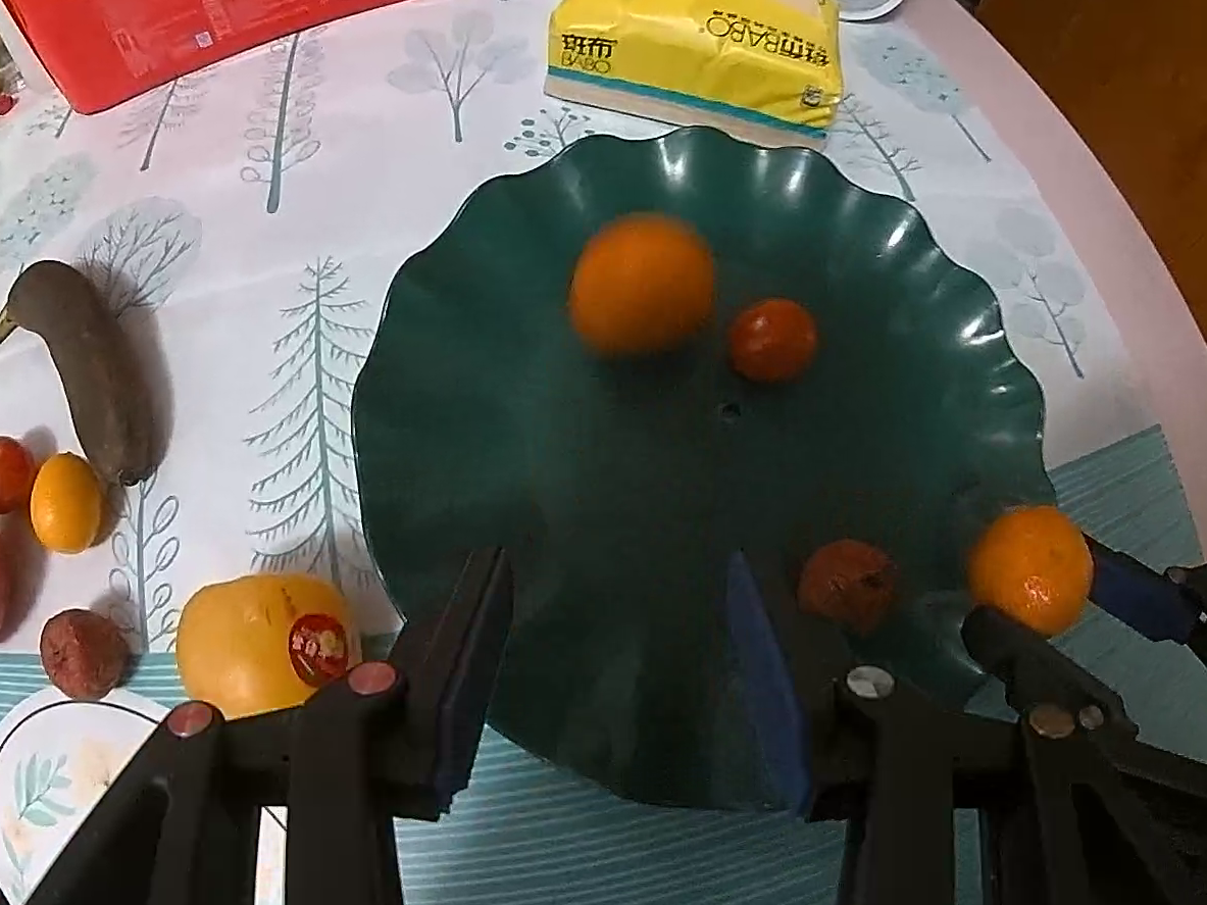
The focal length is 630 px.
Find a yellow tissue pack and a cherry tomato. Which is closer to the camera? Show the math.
Yellow tissue pack: pixel (698, 50), depth ~ 23.5 cm
Cherry tomato: pixel (771, 338), depth ~ 19.7 cm
Comparison: 19.7 < 23.5
Closer: cherry tomato
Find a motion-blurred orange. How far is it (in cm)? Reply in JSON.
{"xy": [642, 285], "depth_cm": 18.1}
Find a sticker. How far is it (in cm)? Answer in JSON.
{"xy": [319, 648], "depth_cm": 13.7}
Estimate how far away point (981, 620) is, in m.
0.137
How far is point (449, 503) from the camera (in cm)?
17.8
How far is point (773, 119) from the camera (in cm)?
25.5
